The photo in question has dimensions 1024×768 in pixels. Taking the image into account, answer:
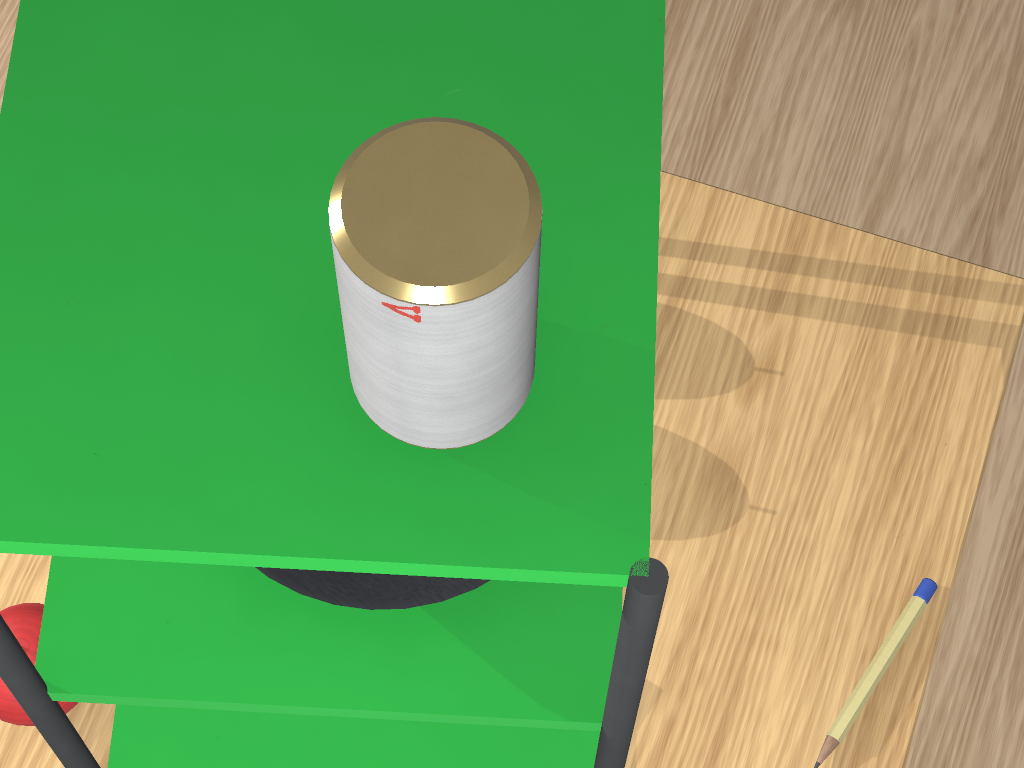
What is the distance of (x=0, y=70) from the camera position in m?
2.459

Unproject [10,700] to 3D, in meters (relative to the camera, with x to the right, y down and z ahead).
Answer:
(-0.294, 0.185, 1.260)

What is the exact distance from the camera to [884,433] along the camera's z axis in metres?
1.398

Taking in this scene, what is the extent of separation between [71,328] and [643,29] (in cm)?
24.7

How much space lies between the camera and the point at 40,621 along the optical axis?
127.3 cm

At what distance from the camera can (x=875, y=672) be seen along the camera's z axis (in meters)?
1.321

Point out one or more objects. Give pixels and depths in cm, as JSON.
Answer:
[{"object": "pencil", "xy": [877, 668], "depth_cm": 132.2}]

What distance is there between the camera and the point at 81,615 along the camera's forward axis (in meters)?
0.931

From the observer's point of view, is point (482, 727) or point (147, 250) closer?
point (147, 250)

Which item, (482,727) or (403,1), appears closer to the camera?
(403,1)

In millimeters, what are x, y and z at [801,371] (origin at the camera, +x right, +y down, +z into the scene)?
(190, -8, 1415)

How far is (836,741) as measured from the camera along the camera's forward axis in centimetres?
130.4

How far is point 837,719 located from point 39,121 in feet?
2.278

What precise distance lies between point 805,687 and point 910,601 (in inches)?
3.41

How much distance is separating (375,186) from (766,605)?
0.741 meters

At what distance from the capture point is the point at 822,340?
4.674ft

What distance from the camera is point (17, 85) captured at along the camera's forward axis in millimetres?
819

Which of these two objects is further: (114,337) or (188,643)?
(188,643)
